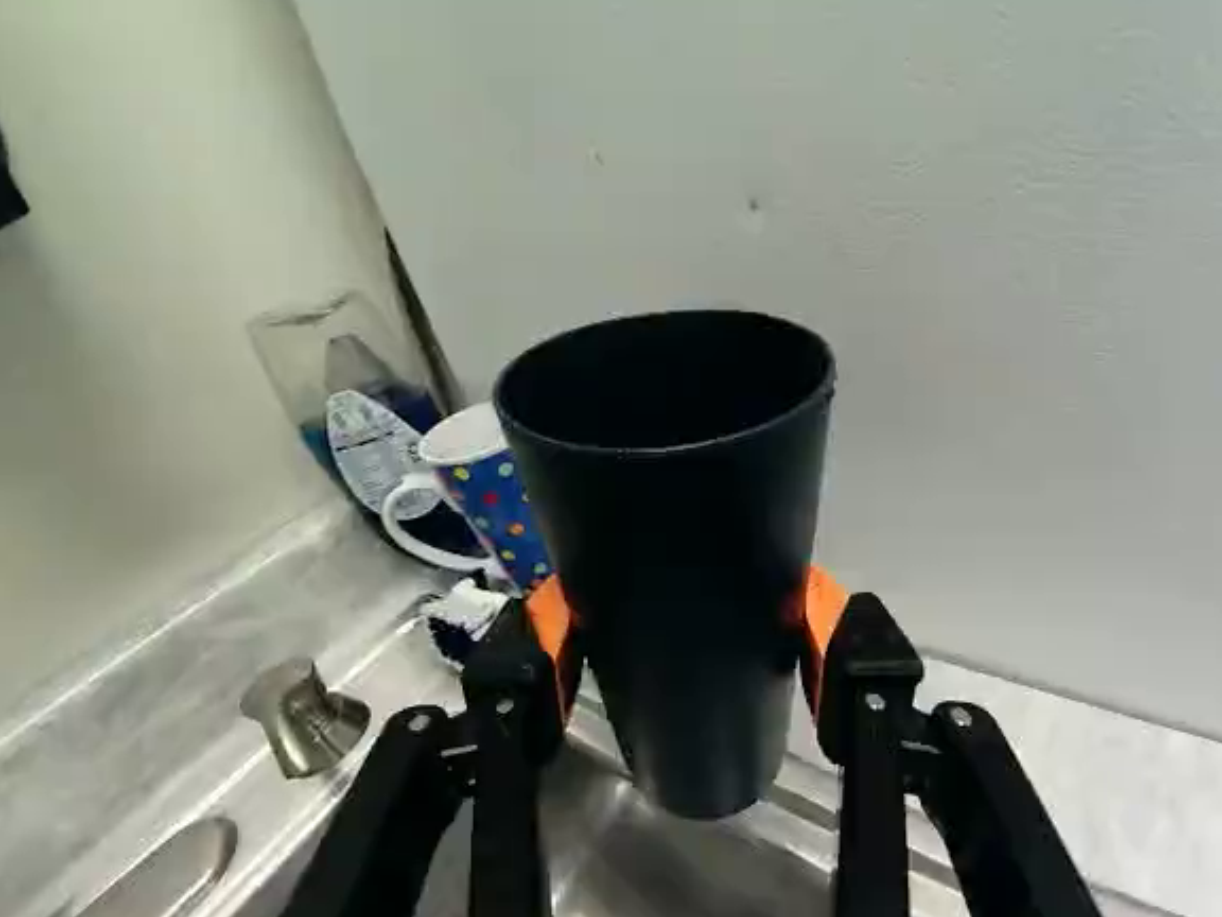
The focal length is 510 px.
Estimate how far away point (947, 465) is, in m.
0.25
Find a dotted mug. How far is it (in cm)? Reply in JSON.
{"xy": [469, 474], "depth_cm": 33.2}
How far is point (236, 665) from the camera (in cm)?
35.5
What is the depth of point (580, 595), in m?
0.12
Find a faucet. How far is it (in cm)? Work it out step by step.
Location: (315, 724)
Edge pixels: (259, 674), (341, 757)
Size in pixels = √((341 − 259)² + (757 − 674)²) = 117 px
True size ≈ 7.3 cm
Depth = focal length × true size ÷ size in pixels = 510 × 7.3 ÷ 117 = 31.8 cm
